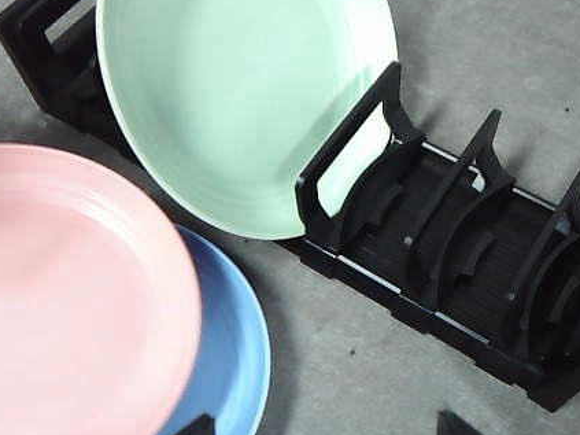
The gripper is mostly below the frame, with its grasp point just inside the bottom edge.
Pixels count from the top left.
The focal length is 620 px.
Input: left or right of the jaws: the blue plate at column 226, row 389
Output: Left for the blue plate at column 226, row 389.
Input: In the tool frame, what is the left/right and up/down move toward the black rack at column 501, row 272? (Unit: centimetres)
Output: The in-plane displacement from the gripper axis to the black rack at column 501, row 272 amounts to 11.0 centimetres to the right and 5.9 centimetres down.
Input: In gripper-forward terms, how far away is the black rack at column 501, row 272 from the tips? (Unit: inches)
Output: 10.0 inches from the fingertips.
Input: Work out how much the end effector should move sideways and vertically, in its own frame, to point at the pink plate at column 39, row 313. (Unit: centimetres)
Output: In the tool frame, pointing the fingers straight at the pink plate at column 39, row 313 calls for a shift of 14.8 centimetres to the left and 5.8 centimetres down.
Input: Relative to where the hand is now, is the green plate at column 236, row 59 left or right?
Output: Pretty sure it's left.
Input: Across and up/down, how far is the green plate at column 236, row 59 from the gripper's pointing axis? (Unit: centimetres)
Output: Go 5.0 centimetres to the left and 6.4 centimetres up.
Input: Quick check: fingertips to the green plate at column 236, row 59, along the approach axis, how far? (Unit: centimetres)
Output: I'd say 28.0 centimetres.
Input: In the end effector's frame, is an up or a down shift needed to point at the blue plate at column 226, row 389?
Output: In the end effector's frame, the vertical direction toward the blue plate at column 226, row 389 is down.
